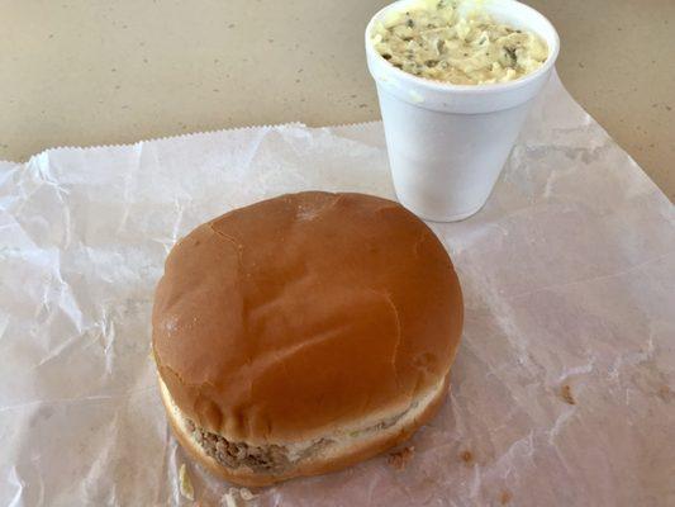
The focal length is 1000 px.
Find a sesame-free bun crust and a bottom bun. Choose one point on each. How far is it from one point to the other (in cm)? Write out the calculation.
Sesame-free bun crust: pixel (305, 321), depth ≈ 33.5 cm
Bottom bun: pixel (317, 455), depth ≈ 34.3 cm
Offset across the image ≈ 4.7 cm
Depth offset = 34.3 - 33.5 = 0.8 cm
Straight-line distance = sqrt(offset across the image^2 + depth offset^2) = sqrt(4.7^2 + 0.8^2) = 4.8 cm
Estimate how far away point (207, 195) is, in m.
0.448
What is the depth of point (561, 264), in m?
0.417
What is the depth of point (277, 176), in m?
0.454
